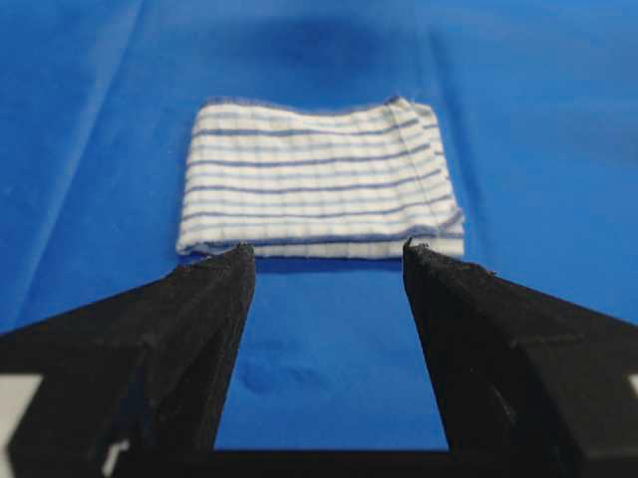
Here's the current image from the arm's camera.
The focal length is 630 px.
nearer the camera? the towel at (319,180) or point (203,15)
The towel at (319,180), I think.

nearer the camera? point (272,220) or point (76,73)
Point (272,220), I think.

nearer the camera? point (159,15) or point (479,194)
Point (479,194), I think.

camera to point (169,143) distance pls
Close to 48.1cm.

Checking: how far is point (203,15) from the towel at (319,180)?
Roughly 25.9cm.

